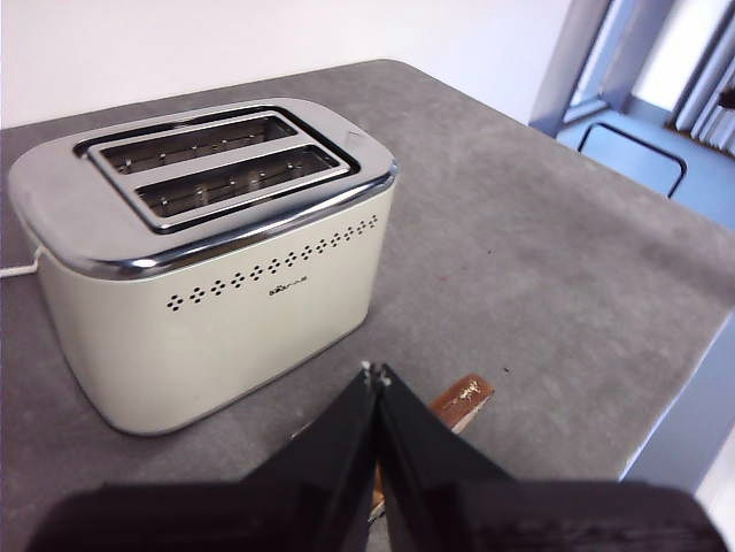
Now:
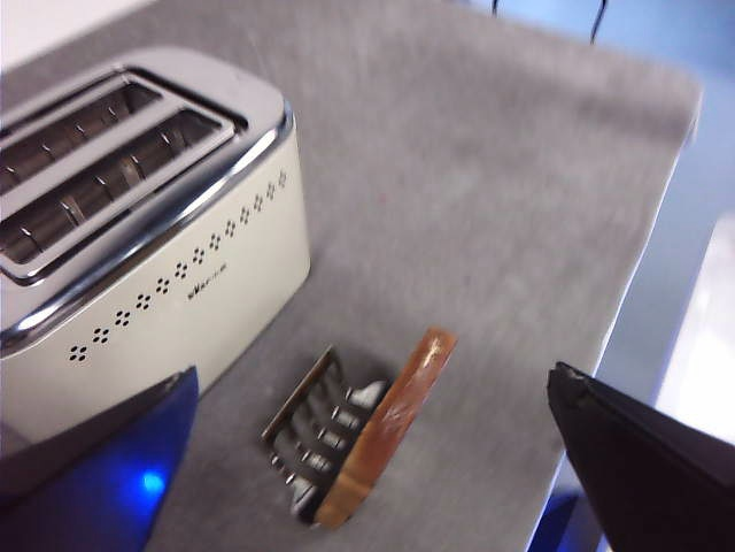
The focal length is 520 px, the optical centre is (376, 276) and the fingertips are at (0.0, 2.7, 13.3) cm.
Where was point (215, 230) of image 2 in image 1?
[310, 242]
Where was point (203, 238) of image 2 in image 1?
[299, 245]
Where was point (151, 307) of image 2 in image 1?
[241, 288]
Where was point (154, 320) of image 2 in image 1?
[240, 300]
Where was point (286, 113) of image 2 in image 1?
[390, 172]
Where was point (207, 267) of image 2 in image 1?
[293, 272]
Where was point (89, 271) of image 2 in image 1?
[208, 238]
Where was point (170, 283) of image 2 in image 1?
[262, 273]
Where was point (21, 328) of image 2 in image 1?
[139, 264]
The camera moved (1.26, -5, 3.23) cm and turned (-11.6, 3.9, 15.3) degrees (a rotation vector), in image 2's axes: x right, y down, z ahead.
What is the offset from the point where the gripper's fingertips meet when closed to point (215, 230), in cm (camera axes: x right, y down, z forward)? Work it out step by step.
In image 1: (310, 242)
Lens distortion: small
With the camera's turn undone = (310, 242) rotated by (11.6, -3.9, -15.3) degrees = (250, 158)
Disparity in y = 158 - 230 = -72 px
Pixels from centre = 158 - 276 = -118 px
Depth = (focal length * move down - pixels from centre * move ahead) / disparity = (520 * (-5) - (-118) * 3.23) / (-72) = (-2600 - (-381.14)) / (-72) = -2218.86 / (-72) = 30.8 cm
Right of the camera = (x - centre x) * depth / focal length = (215 - 376) * 30.8 / 520 = -9.5 cm
Down from the camera = (y - centre y) * depth / focal length = (230 - 276) * 30.8 / 520 = -2.7 cm
Offset = (right, down, depth) - fingertips = (-9.5, -2.7, 30.8) - (0.0, 2.7, 13.3) = (-9.5, -5.4, 17.5) cm
Is that point where the fingertips would close? no
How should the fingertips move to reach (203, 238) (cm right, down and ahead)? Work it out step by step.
In image 1: (299, 245)
Lens distortion: small
With the camera's turn undone = (299, 245) rotated by (11.6, -3.9, -15.3) degrees = (240, 164)
Disparity in y = 164 - 238 = -74 px
Pixels from centre = 164 - 276 = -112 px
Depth = (focal length * move down - pixels from centre * move ahead) / disparity = (520 * (-5) - (-112) * 3.23) / (-74) = (-2600 - (-361.76)) / (-74) = -2238.24 / (-74) = 30.2 cm
Right of the camera = (x - centre x) * depth / focal length = (203 - 376) * 30.2 / 520 = -10.0 cm
Down from the camera = (y - centre y) * depth / focal length = (238 - 276) * 30.2 / 520 = -2.2 cm
Offset = (right, down, depth) - fingertips = (-10.0, -2.2, 30.2) - (0.0, 2.7, 13.3) = (-10.0, -4.9, 16.9) cm
Is that point where the fingertips would close? no
